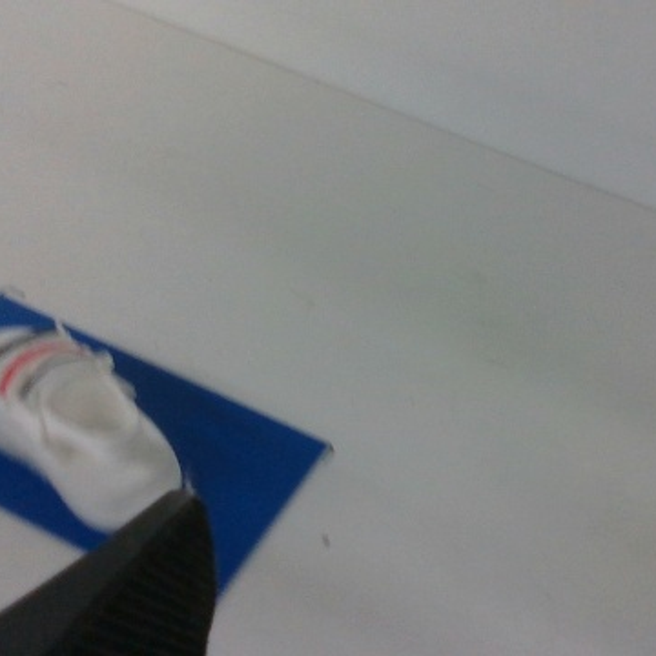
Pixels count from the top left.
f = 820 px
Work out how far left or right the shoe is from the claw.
6.0 inches left or so.

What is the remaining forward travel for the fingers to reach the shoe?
About 8.0 inches, forward only.

